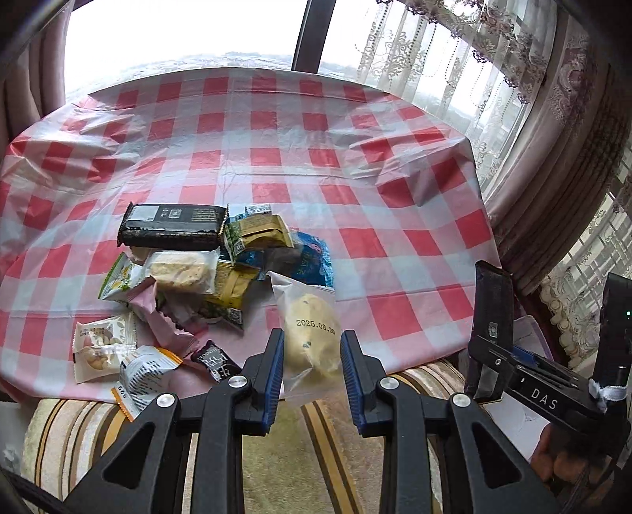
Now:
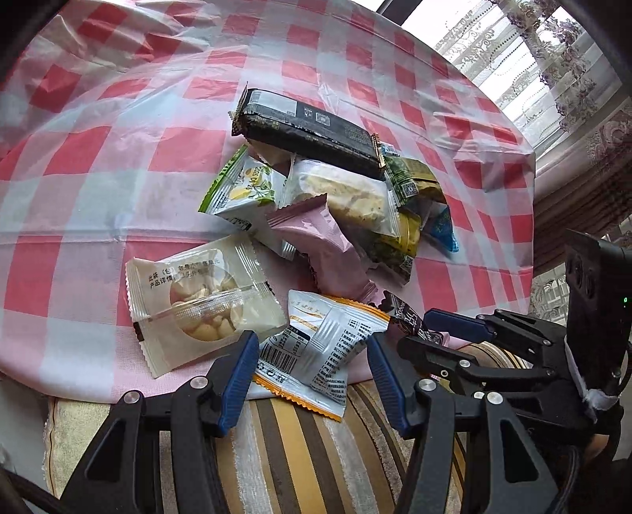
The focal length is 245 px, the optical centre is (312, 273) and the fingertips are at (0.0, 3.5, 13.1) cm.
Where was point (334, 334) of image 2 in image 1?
[136, 367]
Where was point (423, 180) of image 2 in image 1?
[253, 234]
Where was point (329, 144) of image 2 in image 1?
[172, 234]
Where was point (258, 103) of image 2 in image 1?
[131, 219]
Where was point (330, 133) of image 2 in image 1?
[177, 224]
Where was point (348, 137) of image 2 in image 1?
[193, 221]
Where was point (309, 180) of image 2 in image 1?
[151, 268]
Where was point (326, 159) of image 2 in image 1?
[173, 246]
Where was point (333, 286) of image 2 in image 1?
[159, 340]
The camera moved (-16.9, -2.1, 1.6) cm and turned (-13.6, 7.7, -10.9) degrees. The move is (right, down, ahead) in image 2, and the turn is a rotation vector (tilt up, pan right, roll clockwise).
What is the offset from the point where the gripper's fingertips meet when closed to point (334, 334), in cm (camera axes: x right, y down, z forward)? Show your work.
In image 1: (136, 367)
Lens distortion: too large to triangulate
Depth by eye ≈ 11.8 cm
Right of the camera = (x − centre x) × depth / focal length = (334 − 312) × 11.8 / 245 = 1.1 cm
Down from the camera = (y − centre y) × depth / focal length = (334 − 273) × 11.8 / 245 = 2.9 cm
Offset = (right, down, depth) − fingertips = (1.1, 2.9, 11.8) − (0.0, 3.5, 13.1) = (1.1, -0.6, -1.3) cm
Would closing now pinch that exact spot? yes
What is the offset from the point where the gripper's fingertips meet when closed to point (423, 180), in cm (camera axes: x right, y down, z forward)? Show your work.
In image 1: (253, 234)
Lens distortion: too large to triangulate
Depth by eye ≈ 18.9 cm
Right of the camera ≈ 9.8 cm
Down from the camera ≈ -8.3 cm
Offset = (right, down, depth) − fingertips = (9.8, -8.3, 18.9) − (0.0, 3.5, 13.1) = (9.8, -11.8, 5.8) cm
Would closing now pinch that exact spot? no
